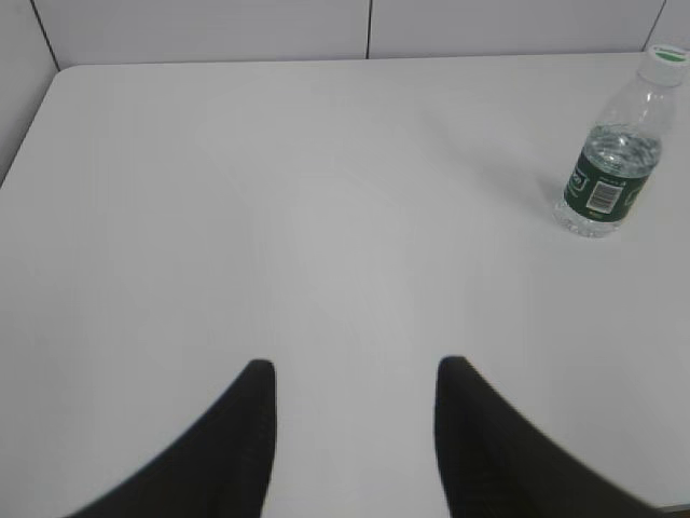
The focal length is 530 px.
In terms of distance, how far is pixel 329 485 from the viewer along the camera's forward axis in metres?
0.351

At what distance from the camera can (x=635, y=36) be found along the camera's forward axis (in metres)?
0.758

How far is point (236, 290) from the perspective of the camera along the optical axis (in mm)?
458

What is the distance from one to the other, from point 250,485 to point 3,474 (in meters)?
0.354

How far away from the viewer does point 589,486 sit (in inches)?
2.86

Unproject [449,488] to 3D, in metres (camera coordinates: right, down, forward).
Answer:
(0.021, 0.051, 0.109)

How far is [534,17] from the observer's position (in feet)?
2.378

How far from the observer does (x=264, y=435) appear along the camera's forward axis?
0.104 m

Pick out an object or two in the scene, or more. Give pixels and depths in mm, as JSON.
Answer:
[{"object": "cap", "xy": [667, 55], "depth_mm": 423}, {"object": "bottle", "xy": [611, 172], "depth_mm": 463}]

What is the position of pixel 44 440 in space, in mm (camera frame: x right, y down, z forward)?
(-208, 139, 371)

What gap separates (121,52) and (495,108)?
19.16 inches

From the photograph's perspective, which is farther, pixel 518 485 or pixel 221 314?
pixel 221 314

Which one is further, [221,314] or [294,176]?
[294,176]

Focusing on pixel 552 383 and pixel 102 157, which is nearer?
pixel 552 383

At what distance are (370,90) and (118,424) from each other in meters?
0.475

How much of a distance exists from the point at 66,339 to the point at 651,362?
18.07 inches

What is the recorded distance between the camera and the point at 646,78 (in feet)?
1.424

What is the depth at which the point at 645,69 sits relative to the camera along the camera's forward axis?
0.433 m
